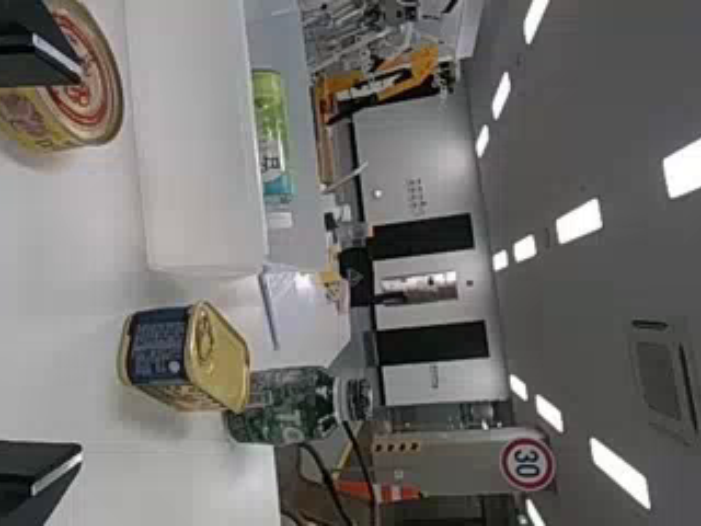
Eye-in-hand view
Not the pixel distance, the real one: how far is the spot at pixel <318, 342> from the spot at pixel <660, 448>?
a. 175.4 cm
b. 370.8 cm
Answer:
b. 370.8 cm
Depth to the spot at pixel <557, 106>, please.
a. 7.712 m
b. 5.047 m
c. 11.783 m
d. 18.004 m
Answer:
b. 5.047 m
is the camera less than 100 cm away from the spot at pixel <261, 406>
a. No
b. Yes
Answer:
b. Yes
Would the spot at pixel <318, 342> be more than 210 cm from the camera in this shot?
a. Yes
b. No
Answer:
b. No
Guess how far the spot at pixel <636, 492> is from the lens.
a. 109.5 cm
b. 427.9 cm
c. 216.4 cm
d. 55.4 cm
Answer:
b. 427.9 cm
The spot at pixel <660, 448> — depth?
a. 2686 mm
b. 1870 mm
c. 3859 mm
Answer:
c. 3859 mm
